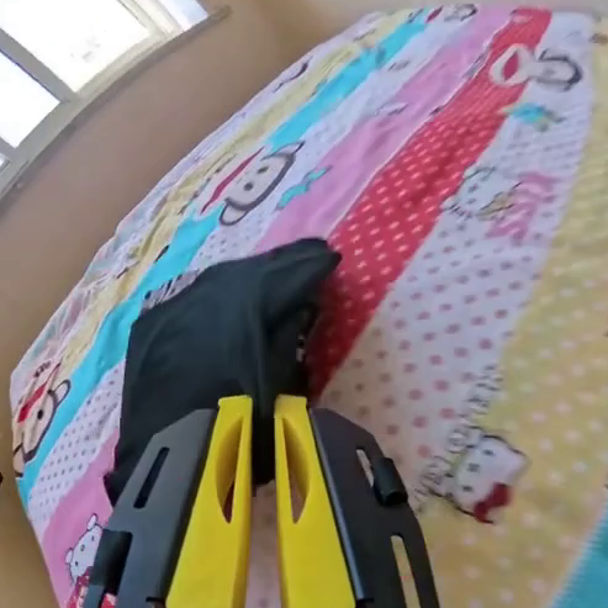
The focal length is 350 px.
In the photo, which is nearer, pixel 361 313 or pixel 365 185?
pixel 361 313

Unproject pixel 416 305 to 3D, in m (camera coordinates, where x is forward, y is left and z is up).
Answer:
(0.278, -0.091, 0.002)

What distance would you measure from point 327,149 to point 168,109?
88.7cm

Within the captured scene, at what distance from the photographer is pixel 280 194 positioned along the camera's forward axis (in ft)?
1.619

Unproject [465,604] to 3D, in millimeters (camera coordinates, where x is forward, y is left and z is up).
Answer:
(134, -102, -158)

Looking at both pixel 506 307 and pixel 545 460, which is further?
pixel 506 307

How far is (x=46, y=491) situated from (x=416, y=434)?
46.8 centimetres

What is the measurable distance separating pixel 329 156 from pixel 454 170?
0.189 meters

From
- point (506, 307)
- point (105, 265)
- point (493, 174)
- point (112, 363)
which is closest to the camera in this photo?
point (506, 307)

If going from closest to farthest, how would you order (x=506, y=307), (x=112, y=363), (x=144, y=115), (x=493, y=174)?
(x=506, y=307), (x=493, y=174), (x=112, y=363), (x=144, y=115)

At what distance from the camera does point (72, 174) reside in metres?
0.941

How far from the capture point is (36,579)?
2.268ft

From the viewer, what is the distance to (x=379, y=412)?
0.233 m

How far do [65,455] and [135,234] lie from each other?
1.506ft

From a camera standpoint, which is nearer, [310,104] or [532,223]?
[532,223]

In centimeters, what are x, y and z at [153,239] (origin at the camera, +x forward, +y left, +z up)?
(61.6, 27.4, 13.2)

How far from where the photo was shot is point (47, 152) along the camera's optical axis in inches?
34.45

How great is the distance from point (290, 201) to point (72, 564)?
0.515 metres

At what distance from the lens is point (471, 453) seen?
0.192 m

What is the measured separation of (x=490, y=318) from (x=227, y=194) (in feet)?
1.507

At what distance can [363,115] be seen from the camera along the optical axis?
54.1 centimetres

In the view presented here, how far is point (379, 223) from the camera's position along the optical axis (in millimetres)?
360

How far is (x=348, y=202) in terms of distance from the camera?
403 millimetres
